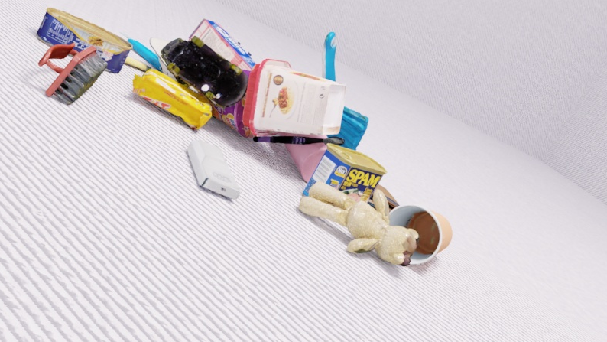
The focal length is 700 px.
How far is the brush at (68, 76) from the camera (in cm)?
92.9
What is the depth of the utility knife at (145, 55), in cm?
133.1
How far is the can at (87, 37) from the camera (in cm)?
112.0
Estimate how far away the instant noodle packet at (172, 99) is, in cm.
106.2
